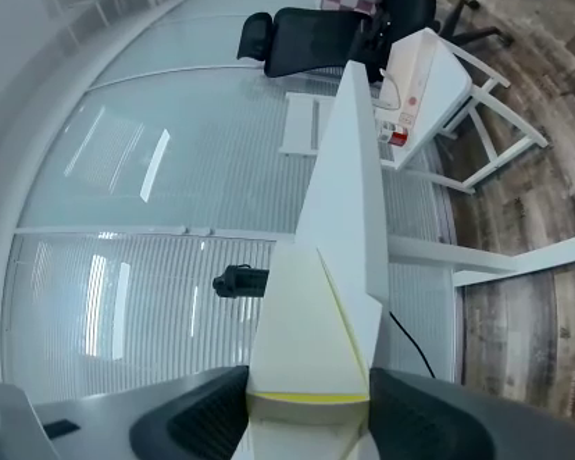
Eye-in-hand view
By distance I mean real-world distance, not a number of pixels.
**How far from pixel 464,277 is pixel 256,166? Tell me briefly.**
About 972 mm apart.

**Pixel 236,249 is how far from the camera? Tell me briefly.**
Close to 767 mm.

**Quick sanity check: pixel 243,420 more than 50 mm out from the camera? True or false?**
True.

